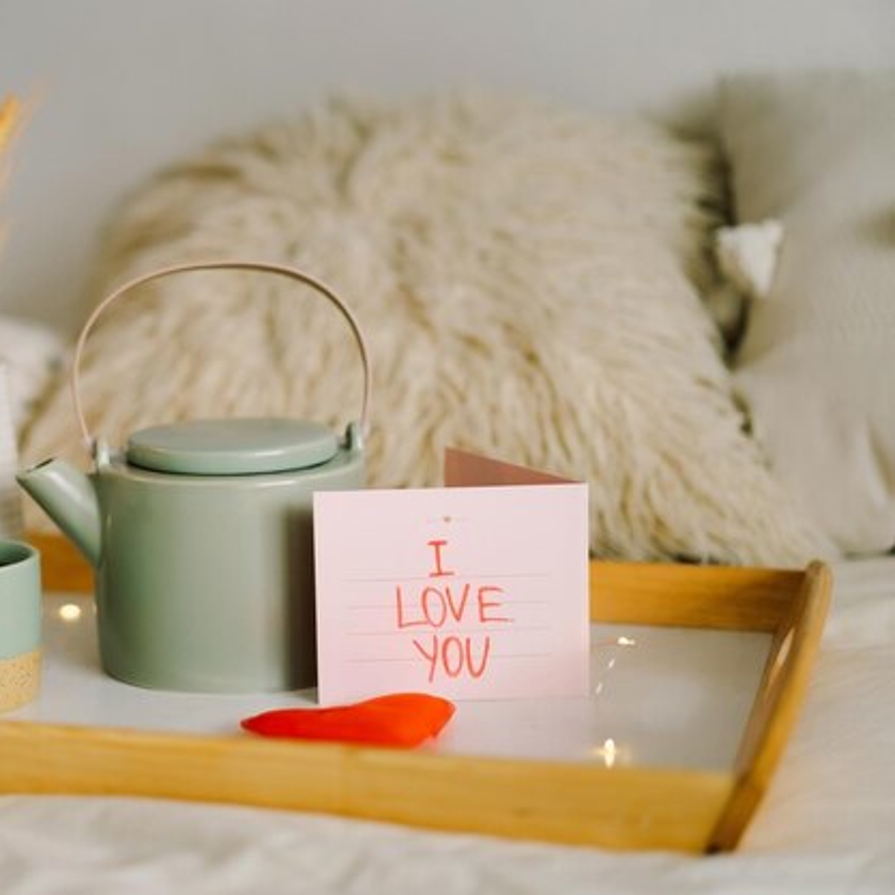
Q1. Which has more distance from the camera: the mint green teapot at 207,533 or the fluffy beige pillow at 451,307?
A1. fluffy beige pillow

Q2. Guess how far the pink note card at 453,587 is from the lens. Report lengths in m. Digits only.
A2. 1.114

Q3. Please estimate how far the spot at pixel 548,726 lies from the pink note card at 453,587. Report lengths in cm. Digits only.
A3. 8.1

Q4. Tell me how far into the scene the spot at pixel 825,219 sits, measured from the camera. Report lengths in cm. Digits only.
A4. 146.0

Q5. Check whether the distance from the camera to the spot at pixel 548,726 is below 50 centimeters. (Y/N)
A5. N

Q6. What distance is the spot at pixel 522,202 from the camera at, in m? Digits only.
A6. 1.490

